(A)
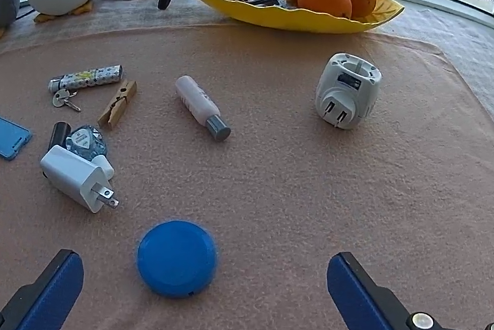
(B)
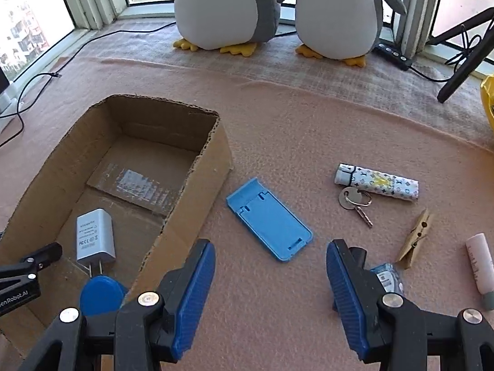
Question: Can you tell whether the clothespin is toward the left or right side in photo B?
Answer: Right

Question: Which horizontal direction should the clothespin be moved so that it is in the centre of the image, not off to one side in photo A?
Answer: Right

